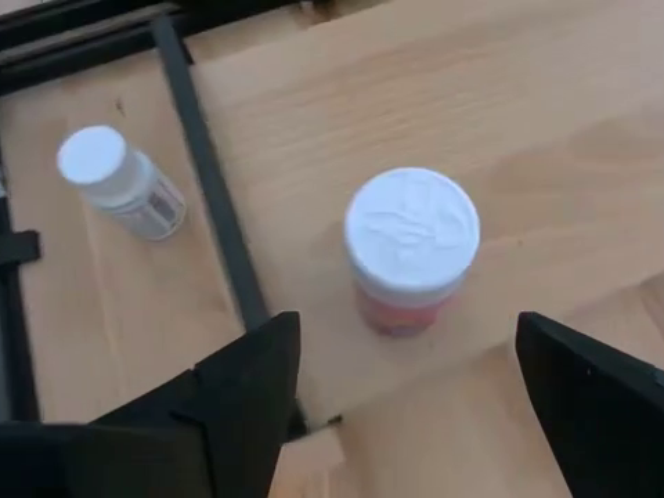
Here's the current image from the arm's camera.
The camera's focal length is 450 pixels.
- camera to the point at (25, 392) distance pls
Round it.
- ~0.35 meters
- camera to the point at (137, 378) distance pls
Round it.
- ~0.35 meters
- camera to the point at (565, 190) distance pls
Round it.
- ~0.21 meters
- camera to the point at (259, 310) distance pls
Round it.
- ~0.17 meters
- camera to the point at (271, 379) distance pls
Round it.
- ~0.08 meters
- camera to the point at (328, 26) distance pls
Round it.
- ~0.25 meters
